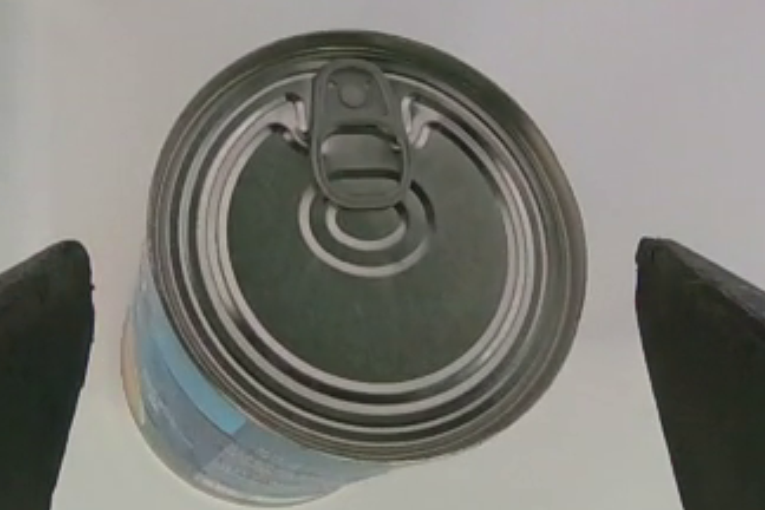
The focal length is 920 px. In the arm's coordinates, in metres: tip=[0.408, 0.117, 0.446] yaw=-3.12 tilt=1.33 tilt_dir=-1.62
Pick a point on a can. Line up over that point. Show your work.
Can: at (360, 296)
Spot straight below the gripper: (346, 283)
Error right in the picture: about 0.002 m
Error up in the picture: about -0.002 m
Picture right, in the arm's axes = (cos(yaw), sin(yaw)) = (cos(-3.12), sin(-3.12)) = (-1.000, -0.022)
Picture up, in the arm's axes = (-sin(yaw), cos(yaw)) = (0.022, -1.000)
Move = error right * picture right + error up * picture up = 0.002 * (-1.000, -0.022) + (-0.002) * (0.022, -1.000) = (-0.002, 0.002) m
Target = tip + move = (0.408, 0.117) + (-0.002, 0.002) = (0.406, 0.119) m
Length of the move = sqrt((-0.002)^2 + 0.002^2) = 0.003 m
Already lined up (within 0.02 m)? 0.003 < 0.02, so yes
